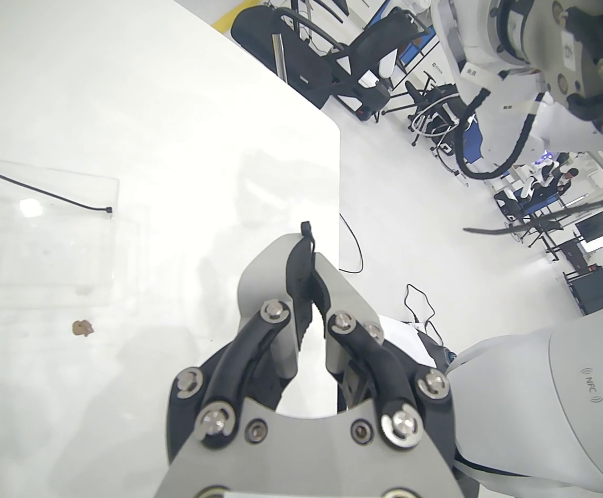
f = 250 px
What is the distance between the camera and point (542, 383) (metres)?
About 0.287 metres.

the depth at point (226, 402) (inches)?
Approximately 2.5 inches.

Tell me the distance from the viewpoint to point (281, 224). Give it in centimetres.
About 34.7 centimetres from the camera.

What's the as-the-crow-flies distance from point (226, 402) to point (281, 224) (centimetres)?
Around 29.4 centimetres, point to point.

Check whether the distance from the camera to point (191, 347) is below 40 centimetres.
yes

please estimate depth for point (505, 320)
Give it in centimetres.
About 247.5 centimetres from the camera.

